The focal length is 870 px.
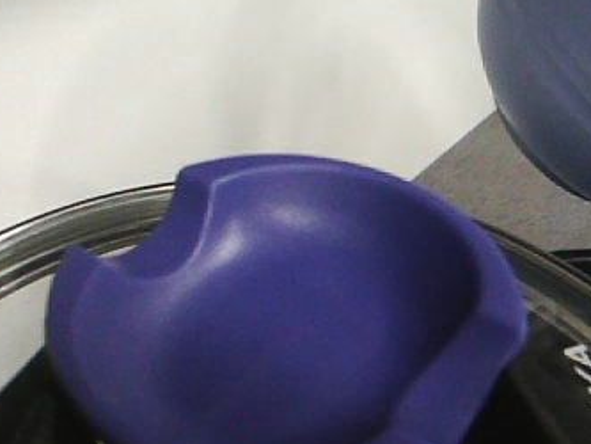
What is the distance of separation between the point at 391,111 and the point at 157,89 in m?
0.235

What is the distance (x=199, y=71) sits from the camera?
16.94 inches

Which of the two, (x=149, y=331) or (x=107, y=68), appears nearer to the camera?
(x=149, y=331)

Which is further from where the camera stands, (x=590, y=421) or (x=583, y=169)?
(x=583, y=169)

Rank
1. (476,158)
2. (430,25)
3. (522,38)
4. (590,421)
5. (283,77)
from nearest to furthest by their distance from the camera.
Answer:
(590,421)
(522,38)
(283,77)
(430,25)
(476,158)

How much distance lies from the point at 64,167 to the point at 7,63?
0.189ft

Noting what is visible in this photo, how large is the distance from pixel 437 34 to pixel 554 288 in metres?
0.464

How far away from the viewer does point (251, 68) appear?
18.24 inches

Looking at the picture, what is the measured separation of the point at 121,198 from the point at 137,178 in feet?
0.763

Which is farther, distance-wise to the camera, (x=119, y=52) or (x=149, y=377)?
(x=119, y=52)

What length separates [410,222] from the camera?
12.1 cm

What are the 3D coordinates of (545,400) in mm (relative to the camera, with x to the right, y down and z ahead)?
(26, 18, 92)

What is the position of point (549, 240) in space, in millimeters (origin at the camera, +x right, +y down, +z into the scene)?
(169, 12, 588)

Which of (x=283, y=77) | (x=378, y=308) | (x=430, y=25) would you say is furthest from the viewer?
(x=430, y=25)

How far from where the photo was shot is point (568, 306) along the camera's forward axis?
181 millimetres

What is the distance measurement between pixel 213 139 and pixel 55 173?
103 mm

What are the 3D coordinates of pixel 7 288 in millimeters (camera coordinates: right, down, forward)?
(-58, 13, 178)

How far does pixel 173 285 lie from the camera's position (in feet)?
0.372

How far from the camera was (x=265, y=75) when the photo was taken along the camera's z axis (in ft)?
1.560

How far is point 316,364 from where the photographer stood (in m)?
0.107

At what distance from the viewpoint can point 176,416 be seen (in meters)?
0.099

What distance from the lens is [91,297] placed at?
0.105 meters
